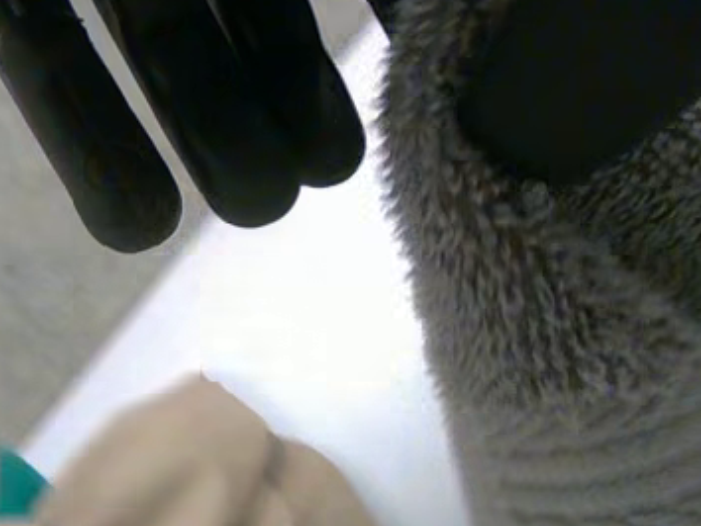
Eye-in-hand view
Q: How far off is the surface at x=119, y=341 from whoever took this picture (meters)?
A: That's 0.624 meters.
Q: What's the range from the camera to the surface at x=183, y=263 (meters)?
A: I'd say 0.638 meters.
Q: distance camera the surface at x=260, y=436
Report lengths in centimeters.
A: It's about 34.5 centimeters away.
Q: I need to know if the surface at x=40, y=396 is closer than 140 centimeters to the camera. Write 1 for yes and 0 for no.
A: 1
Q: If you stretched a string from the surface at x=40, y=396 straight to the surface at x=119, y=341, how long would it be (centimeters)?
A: Around 7.6 centimeters, point to point.
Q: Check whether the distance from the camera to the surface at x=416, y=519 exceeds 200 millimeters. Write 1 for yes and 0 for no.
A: 1
